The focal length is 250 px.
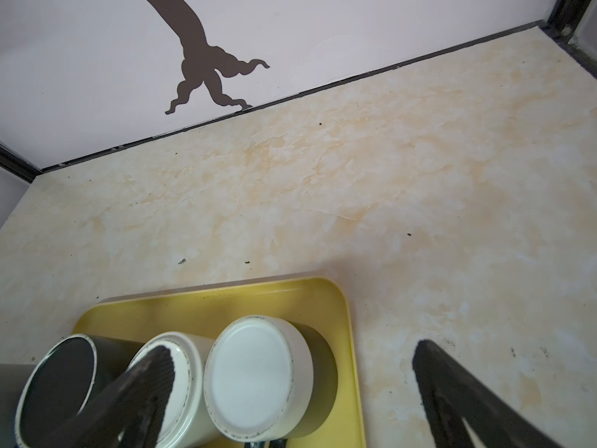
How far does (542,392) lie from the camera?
0.206 m

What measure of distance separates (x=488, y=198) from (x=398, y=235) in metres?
0.105

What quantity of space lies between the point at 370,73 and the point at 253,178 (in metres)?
0.296

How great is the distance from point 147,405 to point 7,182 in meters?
0.898

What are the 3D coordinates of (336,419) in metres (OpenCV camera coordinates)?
(0.033, 0.161, 0.230)

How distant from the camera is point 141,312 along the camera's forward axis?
13.40 inches

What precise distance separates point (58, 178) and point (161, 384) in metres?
0.756

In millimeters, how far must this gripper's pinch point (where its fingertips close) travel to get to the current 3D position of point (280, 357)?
82

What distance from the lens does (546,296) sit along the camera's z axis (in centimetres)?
23.2

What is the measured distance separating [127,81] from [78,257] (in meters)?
0.336

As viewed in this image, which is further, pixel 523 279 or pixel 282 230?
pixel 282 230

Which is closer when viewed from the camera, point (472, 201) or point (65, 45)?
point (472, 201)

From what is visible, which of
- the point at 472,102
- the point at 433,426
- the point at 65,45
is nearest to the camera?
the point at 433,426

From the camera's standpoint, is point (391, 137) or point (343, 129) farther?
point (343, 129)

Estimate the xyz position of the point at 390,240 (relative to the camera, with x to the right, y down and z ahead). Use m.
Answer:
(0.106, 0.017, 0.293)

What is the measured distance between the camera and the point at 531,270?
244mm

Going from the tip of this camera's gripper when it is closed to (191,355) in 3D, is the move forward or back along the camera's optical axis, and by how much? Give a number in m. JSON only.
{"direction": "forward", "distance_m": 0.113}

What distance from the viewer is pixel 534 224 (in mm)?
260

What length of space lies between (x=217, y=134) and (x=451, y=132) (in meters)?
0.402

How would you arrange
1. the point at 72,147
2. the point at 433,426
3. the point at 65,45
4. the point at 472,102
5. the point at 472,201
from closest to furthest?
the point at 433,426
the point at 472,201
the point at 472,102
the point at 65,45
the point at 72,147

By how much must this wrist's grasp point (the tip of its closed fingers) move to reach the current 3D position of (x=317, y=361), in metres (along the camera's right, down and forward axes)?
(0.019, 0.059, 0.115)

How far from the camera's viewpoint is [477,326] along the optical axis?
0.235 metres

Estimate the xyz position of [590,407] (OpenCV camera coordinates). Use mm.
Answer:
(214, 126, 196)

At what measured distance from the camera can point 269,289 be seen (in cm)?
30.1

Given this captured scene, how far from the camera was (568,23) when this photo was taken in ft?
1.303

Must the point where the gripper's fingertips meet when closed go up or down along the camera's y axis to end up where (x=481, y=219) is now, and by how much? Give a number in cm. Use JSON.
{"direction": "up", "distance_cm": 5.1}

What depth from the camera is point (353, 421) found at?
22.5cm
